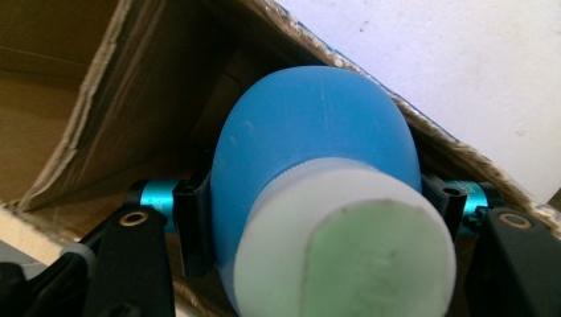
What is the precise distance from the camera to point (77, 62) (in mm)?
217

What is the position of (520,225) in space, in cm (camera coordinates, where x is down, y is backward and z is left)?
(1.7, -7.2, -6.1)

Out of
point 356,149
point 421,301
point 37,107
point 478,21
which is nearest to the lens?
point 421,301

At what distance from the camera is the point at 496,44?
22.9 centimetres

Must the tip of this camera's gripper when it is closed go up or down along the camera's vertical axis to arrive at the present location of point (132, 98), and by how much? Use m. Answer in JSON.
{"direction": "up", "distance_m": 0.032}

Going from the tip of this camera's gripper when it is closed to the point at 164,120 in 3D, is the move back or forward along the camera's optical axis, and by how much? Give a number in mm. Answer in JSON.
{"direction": "forward", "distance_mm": 57}

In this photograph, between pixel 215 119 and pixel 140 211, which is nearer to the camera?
pixel 140 211

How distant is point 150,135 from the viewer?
0.159 m

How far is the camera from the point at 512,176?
24.7cm

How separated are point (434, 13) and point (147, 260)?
26.3 cm

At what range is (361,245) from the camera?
0.186 ft

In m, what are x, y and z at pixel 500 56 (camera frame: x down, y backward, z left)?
(-0.083, -0.230, -0.178)

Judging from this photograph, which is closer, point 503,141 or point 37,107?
point 37,107

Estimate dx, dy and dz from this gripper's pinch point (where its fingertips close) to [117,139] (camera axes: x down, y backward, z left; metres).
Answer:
(-0.016, -0.009, 0.080)

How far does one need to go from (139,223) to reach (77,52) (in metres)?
0.206

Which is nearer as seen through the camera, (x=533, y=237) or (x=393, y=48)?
(x=533, y=237)

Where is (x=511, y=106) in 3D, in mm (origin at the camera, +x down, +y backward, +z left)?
(-44, -237, -192)

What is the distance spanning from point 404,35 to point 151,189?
0.228 metres

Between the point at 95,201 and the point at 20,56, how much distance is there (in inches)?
4.98

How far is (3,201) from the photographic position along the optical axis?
0.302ft

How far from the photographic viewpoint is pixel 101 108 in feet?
0.318

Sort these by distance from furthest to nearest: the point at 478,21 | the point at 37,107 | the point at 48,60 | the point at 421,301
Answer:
the point at 478,21, the point at 48,60, the point at 37,107, the point at 421,301

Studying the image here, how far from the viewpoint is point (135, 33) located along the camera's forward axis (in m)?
0.092

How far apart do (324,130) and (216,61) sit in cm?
14.8

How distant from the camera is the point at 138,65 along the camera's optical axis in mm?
105

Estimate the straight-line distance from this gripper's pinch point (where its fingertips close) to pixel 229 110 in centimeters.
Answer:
15.3

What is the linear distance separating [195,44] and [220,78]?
0.301 feet
